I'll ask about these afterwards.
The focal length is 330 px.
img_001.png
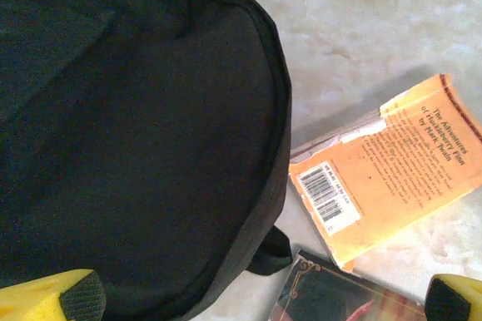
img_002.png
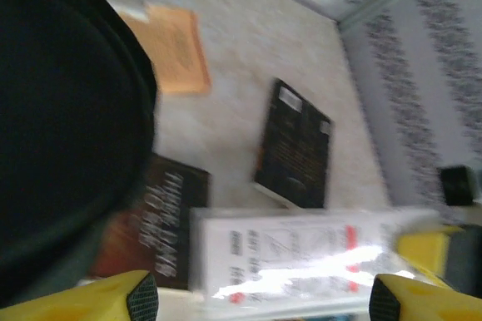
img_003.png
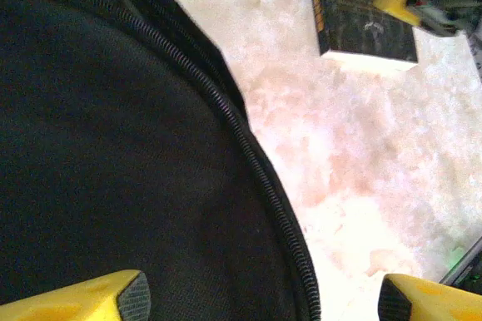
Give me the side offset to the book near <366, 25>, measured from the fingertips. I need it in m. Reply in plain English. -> It comes to 0.114 meters right.
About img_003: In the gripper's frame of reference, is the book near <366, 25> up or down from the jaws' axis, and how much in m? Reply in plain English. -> Offset is 0.057 meters up.
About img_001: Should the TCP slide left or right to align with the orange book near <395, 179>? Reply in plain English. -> right
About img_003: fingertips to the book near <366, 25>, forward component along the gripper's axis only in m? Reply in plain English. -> 0.326 meters or so.
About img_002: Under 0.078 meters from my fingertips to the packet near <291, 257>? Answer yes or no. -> no
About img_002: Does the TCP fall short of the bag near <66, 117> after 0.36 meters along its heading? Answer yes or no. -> no
